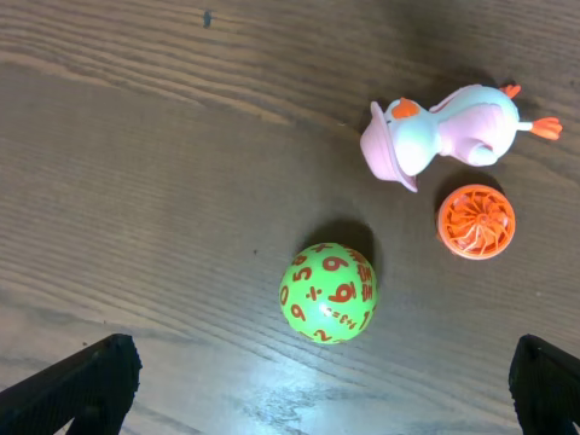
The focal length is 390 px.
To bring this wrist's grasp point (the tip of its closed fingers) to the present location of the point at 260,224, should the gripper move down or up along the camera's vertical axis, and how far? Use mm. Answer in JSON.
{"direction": "up", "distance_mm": 29}

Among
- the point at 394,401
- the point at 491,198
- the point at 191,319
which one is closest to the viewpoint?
the point at 491,198

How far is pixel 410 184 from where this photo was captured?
0.26 meters

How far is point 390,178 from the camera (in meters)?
0.27

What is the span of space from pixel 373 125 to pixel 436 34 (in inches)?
4.21

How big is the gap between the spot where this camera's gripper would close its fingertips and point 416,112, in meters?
0.20

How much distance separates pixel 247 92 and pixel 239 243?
0.12m

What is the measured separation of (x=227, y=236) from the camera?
0.32 metres

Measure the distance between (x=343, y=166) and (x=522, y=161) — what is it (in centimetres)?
13.5

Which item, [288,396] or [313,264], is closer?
[313,264]

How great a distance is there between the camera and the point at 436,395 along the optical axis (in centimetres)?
28.2

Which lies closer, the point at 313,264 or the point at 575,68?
the point at 313,264

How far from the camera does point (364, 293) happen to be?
0.24m

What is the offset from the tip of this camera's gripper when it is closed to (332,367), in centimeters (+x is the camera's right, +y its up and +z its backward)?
(2.7, -8.0, -20.0)

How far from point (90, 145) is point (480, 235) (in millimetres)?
316

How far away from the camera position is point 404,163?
25.8 cm

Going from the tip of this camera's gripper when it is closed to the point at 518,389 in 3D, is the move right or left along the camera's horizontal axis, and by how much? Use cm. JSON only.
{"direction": "right", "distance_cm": 5.1}

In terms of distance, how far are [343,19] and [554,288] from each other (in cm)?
26.2

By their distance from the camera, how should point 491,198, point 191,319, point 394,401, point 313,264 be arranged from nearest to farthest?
point 313,264
point 491,198
point 394,401
point 191,319

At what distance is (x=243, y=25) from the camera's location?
32.6 centimetres

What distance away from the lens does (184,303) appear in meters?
0.32

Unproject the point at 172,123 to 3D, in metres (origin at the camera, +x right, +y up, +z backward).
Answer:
(-0.096, 0.077, -0.329)

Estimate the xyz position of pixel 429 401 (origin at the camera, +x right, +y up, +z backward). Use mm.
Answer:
(104, -137, -283)

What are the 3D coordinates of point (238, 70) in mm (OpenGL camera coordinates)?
(-41, 120, -324)

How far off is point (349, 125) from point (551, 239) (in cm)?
17.4

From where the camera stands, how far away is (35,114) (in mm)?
349

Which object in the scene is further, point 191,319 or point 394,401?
point 191,319
